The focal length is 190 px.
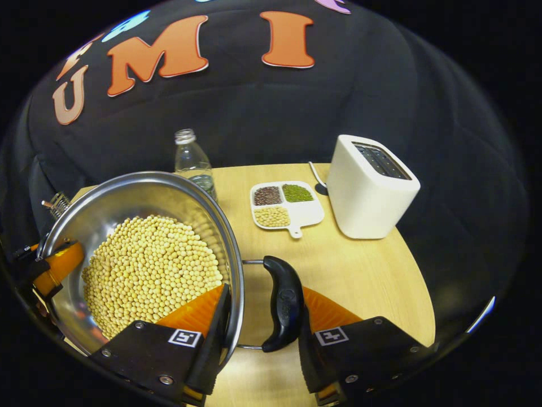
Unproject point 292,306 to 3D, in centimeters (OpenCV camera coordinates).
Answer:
(1.5, 7.4, 9.7)

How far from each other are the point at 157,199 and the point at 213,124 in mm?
357

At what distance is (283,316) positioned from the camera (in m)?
0.092

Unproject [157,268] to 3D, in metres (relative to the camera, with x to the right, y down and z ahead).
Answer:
(-0.125, 0.082, 0.161)

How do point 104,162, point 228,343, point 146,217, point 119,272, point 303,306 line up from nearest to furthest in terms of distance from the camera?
point 228,343 < point 303,306 < point 119,272 < point 146,217 < point 104,162

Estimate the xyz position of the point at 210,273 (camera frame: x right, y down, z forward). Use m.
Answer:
(-0.062, 0.083, 0.167)

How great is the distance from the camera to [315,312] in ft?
0.298

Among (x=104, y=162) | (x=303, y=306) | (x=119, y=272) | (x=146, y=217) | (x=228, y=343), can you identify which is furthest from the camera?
(x=104, y=162)

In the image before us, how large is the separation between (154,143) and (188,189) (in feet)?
1.428

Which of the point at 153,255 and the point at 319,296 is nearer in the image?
the point at 319,296

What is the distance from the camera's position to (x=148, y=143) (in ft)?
1.430

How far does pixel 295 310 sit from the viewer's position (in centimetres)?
9.4

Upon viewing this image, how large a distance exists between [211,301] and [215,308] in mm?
13

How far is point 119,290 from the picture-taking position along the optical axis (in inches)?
4.94

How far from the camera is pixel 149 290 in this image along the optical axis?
14.0 centimetres

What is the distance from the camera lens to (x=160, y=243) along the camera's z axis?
0.605 feet

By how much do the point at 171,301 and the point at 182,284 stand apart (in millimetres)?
25

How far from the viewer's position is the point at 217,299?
0.104 metres

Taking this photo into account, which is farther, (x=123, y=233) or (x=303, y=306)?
(x=123, y=233)

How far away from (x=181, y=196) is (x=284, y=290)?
0.475ft

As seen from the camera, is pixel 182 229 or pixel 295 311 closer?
pixel 295 311

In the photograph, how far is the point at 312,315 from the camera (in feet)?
0.287
